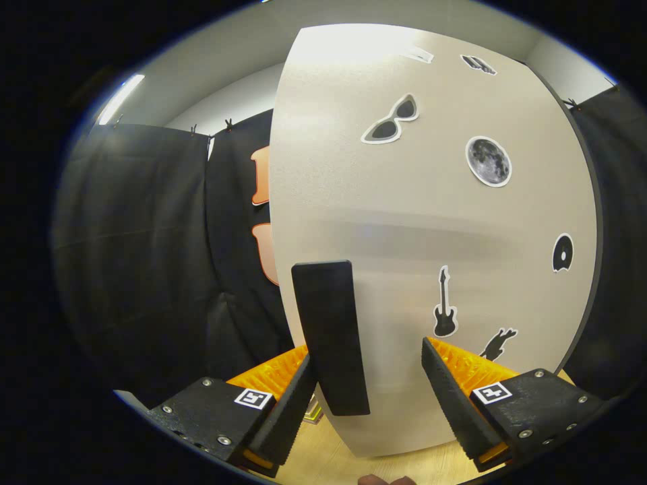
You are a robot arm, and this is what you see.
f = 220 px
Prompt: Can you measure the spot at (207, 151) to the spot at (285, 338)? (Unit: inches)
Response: Just about 46.3 inches.

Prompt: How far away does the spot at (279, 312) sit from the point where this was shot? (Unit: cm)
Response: Roughly 85.5 centimetres.

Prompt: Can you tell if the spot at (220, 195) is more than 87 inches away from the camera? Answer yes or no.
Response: no

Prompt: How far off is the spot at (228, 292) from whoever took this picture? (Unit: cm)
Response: It's about 92.3 centimetres away.

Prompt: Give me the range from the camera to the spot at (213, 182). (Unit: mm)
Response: I'd estimate 988 millimetres.

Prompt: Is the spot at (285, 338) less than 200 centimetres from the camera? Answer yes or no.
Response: yes

